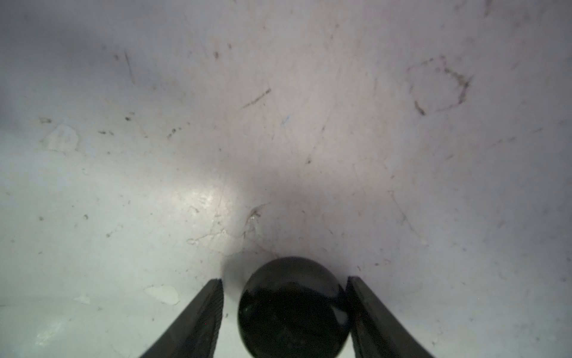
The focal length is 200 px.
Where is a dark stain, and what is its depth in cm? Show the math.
Location: (253, 102)
Edge pixels: (243, 108), (271, 89)
Size in pixels = √((271 - 243)² + (108 - 89)²) = 34 px
Actual size ≈ 1.4 cm
Distance from the camera = focal length × actual size / size in pixels = 200 × 1.4 / 34 = 8.2 cm
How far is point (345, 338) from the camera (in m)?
0.081
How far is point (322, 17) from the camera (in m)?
0.077
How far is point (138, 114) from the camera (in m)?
0.087
